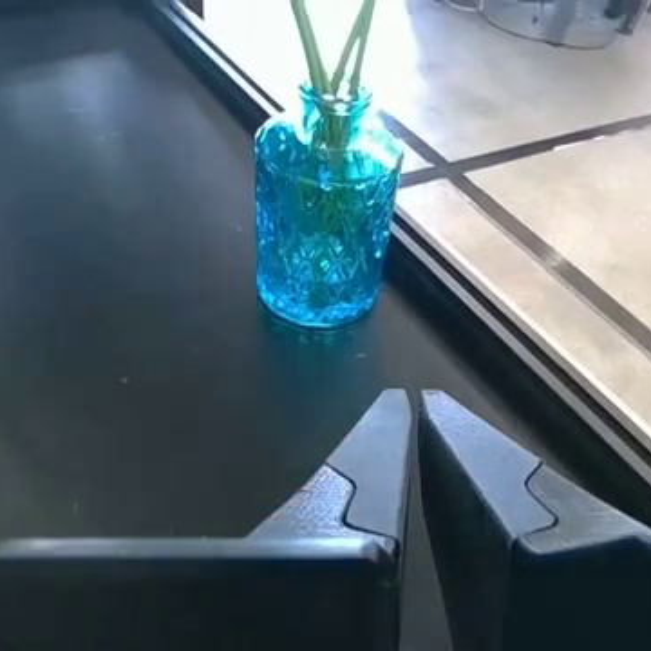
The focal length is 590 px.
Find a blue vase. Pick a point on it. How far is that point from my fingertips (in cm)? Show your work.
Where the fingertips would meet: at (425, 420), depth: about 10.9 cm
Blue vase: at (330, 152), depth: about 23.7 cm
Ahead = object depth - fingertip depth = 23.7 - 10.9 = 12.8 cm
Right of the fingertips: about -2.6 cm
Down from the fingertips: about -8.6 cm
Distance = sqrt(ahead^2 + right^2 + down^2) = sqrt(12.8^2 + (-2.6)^2 + (-8.6)^2) = 15.6 cm
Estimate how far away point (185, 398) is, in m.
0.251
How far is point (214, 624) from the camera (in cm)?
3.5
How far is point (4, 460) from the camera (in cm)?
22.1
